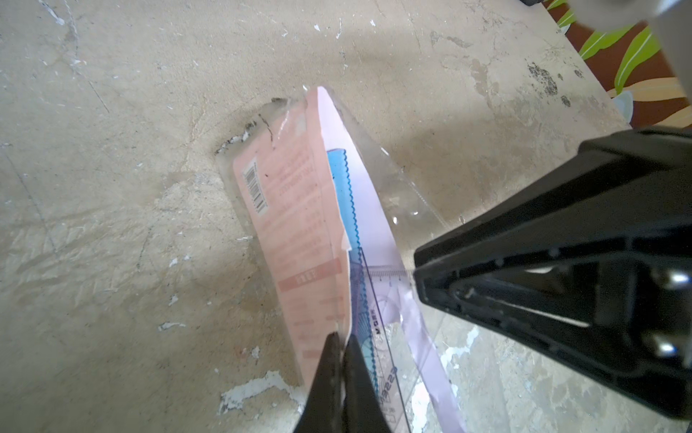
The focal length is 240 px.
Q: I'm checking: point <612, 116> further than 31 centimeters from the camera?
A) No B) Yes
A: B
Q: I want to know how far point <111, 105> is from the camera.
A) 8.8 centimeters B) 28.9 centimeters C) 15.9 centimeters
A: C
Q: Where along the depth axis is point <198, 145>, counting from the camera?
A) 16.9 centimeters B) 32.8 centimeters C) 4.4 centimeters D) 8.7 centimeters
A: A
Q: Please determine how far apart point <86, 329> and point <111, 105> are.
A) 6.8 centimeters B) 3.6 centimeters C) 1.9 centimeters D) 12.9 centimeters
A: D
